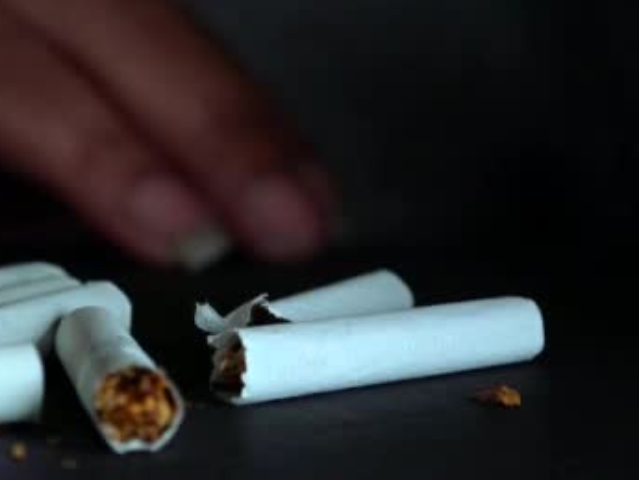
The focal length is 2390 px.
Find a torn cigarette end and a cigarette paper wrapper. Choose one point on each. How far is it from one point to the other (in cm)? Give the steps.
Torn cigarette end: pixel (136, 404), depth ≈ 21.6 cm
Cigarette paper wrapper: pixel (375, 349), depth ≈ 23.1 cm
Offset across the image ≈ 2.4 cm
Depth offset = 23.1 - 21.6 = 1.5 cm
Straight-line distance = √(offset across the image² + depth offset²) = √(2.4² + 1.5²) = 2.8 cm
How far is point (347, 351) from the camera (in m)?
0.229
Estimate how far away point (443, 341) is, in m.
0.234
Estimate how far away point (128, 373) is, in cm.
21.8
